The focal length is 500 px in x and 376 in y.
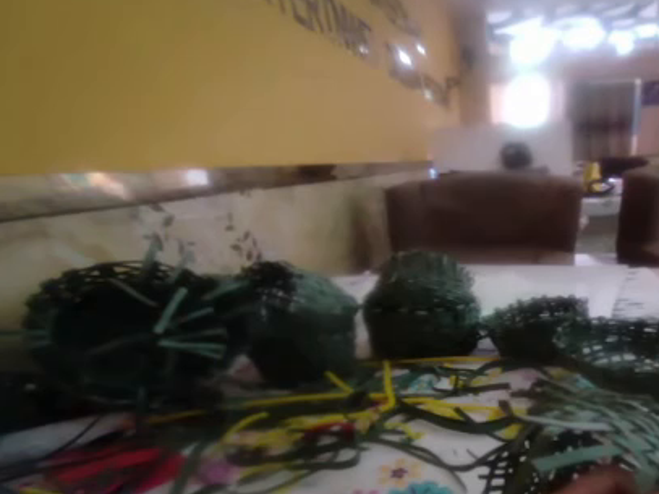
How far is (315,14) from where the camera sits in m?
2.00

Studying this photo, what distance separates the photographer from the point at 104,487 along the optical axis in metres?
0.52

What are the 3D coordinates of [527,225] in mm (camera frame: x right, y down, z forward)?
(702, -120, 1765)

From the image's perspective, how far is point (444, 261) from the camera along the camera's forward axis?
2.290 feet

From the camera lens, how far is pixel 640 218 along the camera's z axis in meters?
1.59

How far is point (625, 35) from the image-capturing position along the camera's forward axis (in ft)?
14.29

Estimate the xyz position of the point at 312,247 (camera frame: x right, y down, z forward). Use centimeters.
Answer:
(-4.4, 0.6, 182.3)

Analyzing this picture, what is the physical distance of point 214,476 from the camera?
49.7 centimetres

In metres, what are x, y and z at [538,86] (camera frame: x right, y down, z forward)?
(1.975, -2.019, 4.905)

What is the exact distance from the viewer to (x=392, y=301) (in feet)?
2.29

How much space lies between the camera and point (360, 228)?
2.18m

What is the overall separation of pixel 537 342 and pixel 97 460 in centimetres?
51.9

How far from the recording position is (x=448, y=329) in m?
0.69
